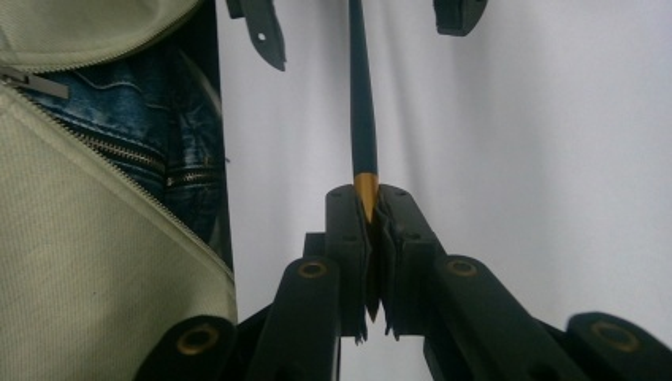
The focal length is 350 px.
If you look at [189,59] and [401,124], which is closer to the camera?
[401,124]

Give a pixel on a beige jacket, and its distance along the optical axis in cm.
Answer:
(95, 215), 20.1 cm

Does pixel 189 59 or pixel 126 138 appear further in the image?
pixel 189 59

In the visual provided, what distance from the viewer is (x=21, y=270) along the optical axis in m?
0.190

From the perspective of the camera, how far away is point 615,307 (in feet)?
0.648

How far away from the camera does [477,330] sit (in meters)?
0.051

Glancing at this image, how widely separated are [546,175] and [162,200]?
24.5cm

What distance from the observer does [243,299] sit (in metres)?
0.216

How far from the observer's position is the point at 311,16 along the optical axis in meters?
0.215

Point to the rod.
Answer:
(360, 102)

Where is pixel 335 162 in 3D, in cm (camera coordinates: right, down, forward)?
(0.0, -1.7, 21.3)

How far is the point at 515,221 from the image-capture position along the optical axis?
0.667 feet

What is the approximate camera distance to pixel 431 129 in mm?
208

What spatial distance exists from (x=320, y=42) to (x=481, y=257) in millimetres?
164

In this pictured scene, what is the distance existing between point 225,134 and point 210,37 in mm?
130

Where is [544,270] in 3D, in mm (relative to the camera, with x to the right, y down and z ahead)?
(123, 47, 201)

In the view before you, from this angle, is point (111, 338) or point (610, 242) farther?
point (111, 338)

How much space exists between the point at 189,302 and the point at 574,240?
26.6cm

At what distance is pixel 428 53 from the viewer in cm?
20.9
